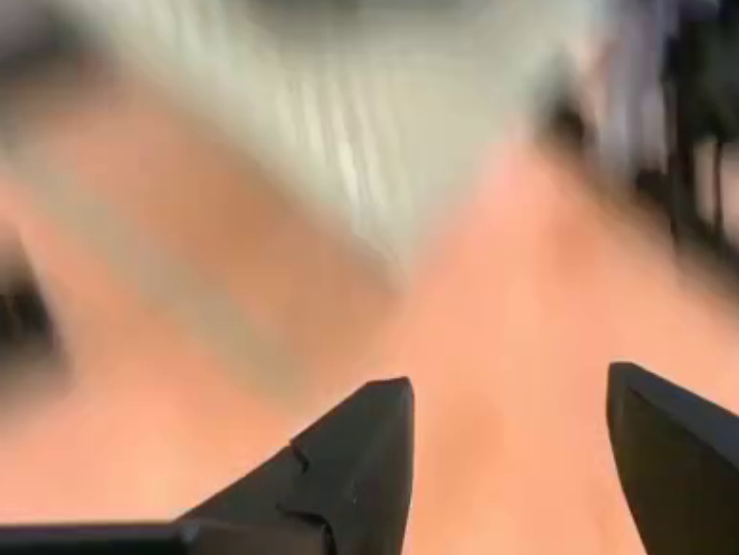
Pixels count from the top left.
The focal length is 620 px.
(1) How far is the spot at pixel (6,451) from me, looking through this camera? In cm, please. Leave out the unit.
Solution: 29.5
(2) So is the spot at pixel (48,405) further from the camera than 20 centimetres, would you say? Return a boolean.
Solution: True
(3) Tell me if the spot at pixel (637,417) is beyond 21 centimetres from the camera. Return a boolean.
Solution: False
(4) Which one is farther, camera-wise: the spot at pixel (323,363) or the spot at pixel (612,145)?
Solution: spot at pixel (612,145)
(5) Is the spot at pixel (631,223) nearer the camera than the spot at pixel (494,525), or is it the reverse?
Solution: spot at pixel (494,525)
